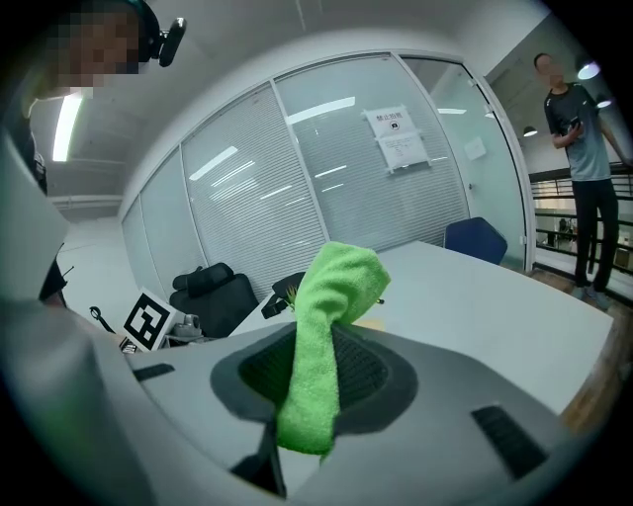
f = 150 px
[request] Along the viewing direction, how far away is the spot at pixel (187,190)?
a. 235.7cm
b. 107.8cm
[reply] b. 107.8cm
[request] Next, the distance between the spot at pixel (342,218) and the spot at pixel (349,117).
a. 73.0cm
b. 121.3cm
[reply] a. 73.0cm
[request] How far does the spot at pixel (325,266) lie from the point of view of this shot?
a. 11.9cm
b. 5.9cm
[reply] a. 11.9cm
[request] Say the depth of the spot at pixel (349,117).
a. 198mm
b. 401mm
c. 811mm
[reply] c. 811mm
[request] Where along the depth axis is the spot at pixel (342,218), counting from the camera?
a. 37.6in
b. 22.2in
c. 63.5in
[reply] a. 37.6in
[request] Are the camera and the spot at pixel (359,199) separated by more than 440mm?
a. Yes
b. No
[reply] a. Yes
